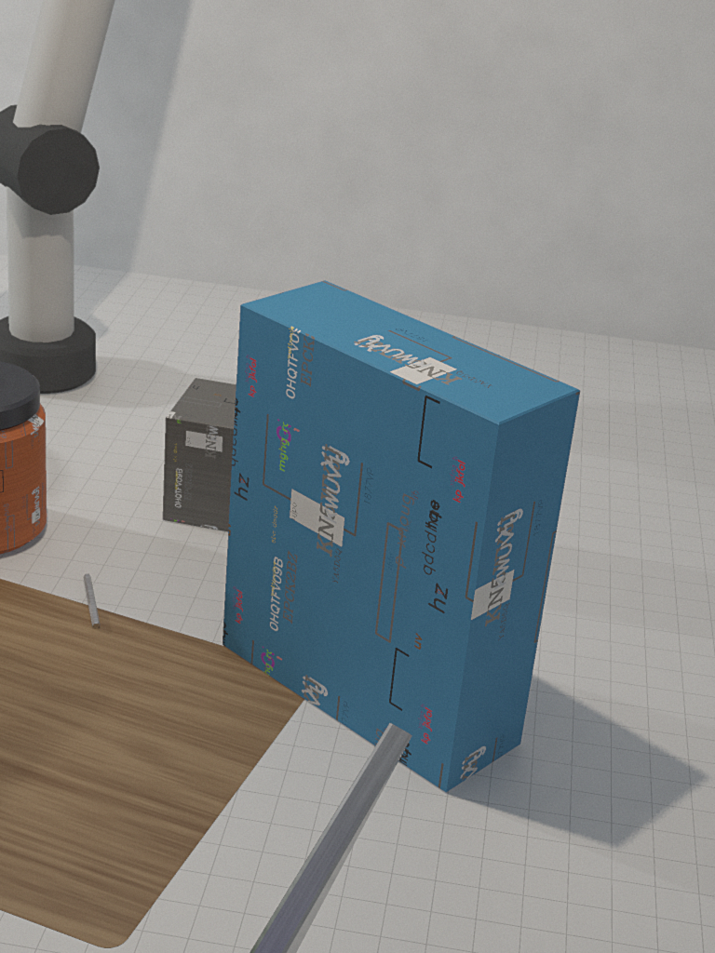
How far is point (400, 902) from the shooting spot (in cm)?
68.2

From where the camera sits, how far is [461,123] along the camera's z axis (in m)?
1.24

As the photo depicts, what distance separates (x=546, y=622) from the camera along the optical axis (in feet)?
2.94

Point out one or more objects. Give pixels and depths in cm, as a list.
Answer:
- box [393, 522]: 72.0 cm

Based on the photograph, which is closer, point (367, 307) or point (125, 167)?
point (367, 307)

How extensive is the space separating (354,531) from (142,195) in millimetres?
647

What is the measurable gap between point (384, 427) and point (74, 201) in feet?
1.44

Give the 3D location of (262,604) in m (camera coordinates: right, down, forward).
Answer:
(-0.051, 0.068, 0.810)

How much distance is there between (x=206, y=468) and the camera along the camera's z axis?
0.94m

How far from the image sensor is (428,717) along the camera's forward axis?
74.3 centimetres

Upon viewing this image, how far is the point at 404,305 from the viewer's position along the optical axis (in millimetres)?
1314

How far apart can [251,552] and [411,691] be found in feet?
0.39

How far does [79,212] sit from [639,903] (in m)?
0.84

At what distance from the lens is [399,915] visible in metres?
0.67

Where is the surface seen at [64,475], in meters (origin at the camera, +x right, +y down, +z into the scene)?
(-0.192, -0.001, 1.003)

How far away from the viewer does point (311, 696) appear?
0.80 metres

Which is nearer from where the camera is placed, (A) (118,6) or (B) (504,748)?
(B) (504,748)

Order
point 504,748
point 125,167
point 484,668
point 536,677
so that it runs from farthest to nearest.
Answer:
point 125,167 → point 536,677 → point 504,748 → point 484,668
